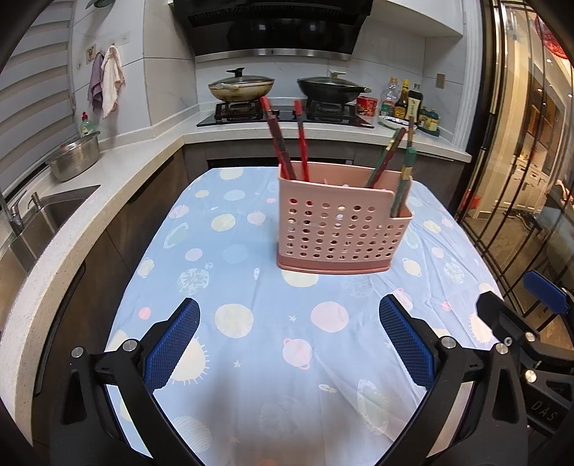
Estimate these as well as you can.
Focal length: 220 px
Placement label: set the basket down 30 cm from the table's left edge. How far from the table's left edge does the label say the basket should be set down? The label says to set it down 30 cm from the table's left edge.
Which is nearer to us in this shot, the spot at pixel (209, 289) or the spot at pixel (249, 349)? The spot at pixel (249, 349).
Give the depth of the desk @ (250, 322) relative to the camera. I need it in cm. ~25.9 cm.
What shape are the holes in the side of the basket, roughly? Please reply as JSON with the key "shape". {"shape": "round"}
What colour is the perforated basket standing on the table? Pale pink
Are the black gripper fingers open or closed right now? Open
